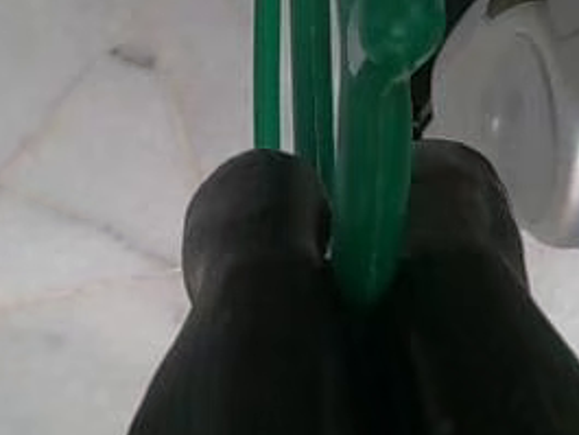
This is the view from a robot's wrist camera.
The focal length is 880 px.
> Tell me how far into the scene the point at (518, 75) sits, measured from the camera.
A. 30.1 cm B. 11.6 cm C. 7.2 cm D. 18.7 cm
A
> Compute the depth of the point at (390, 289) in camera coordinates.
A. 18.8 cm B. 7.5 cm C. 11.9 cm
B
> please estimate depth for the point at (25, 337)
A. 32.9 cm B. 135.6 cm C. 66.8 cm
C
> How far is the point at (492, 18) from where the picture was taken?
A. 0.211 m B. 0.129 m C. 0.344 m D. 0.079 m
C
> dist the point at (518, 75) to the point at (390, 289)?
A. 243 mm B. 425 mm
A
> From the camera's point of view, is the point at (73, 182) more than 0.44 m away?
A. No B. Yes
B
